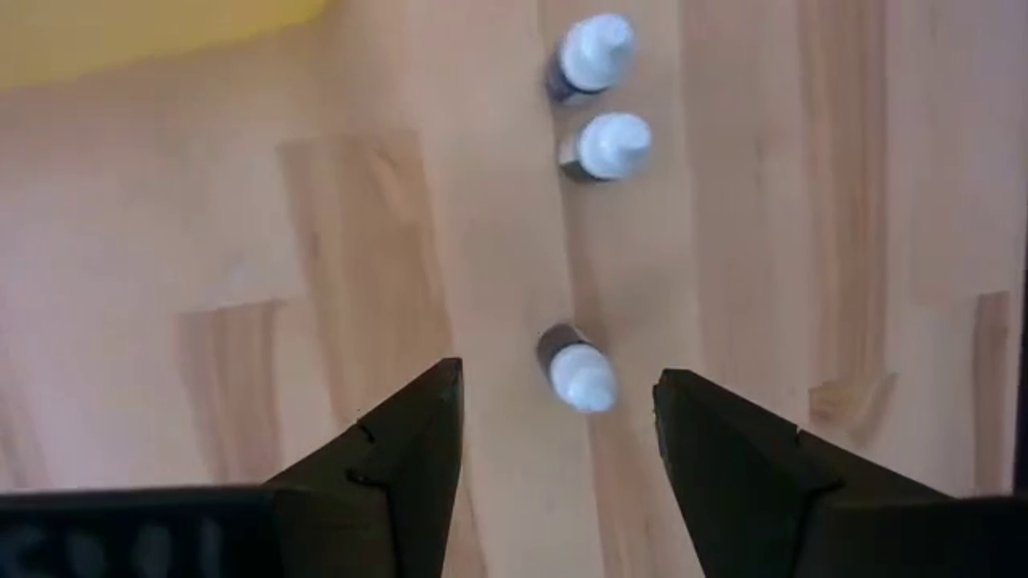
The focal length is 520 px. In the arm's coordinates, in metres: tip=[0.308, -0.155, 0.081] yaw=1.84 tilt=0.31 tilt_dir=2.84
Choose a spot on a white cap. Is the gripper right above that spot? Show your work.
White cap: pixel (583, 379)
Going straight down, the gripper lands at: (511, 331)
Offset right in the picture ~ 0.016 m
Offset up in the picture ~ -0.010 m
Picture right, in the arm's axes = (cos(yaw), sin(yaw)) = (cos(1.84), sin(1.84)) = (-0.266, 0.964)
Picture up, in the arm's axes = (-sin(yaw), cos(yaw)) = (-0.964, -0.266)
Move = offset right * picture right + offset up * picture up = 0.016 * (-0.266, 0.964) + (-0.010) * (-0.964, -0.266) = (0.005, 0.018) m
New position = tip + move = (0.308, -0.155) + (0.005, 0.018) = (0.313, -0.137) m
Length of the move = sqrt(0.005**2 + 0.018**2) = 0.019 m
Lined up (within 0.02 m)? 0.019 < 0.02, so yes
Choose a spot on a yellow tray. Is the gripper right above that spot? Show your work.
Yellow tray: pixel (66, 37)
Going straight down, the gripper lands at: (511, 331)
Offset right in the picture ~ -0.128 m
Offset up in the picture ~ 0.089 m
Picture right, in the arm's axes = (cos(yaw), sin(yaw)) = (cos(1.84), sin(1.84)) = (-0.266, 0.964)
Picture up, in the arm's axes = (-sin(yaw), cos(yaw)) = (-0.964, -0.266)
Move = offset right * picture right + offset up * picture up = -0.128 * (-0.266, 0.964) + 0.089 * (-0.964, -0.266) = (-0.052, -0.147) m
New position = tip + move = (0.308, -0.155) + (-0.052, -0.147) = (0.256, -0.302) m
Length of the move = sqrt((-0.052)**2 + (-0.147)**2) = 0.156 m
Lined up (within 0.02 m)? 0.156 >= 0.02, so no
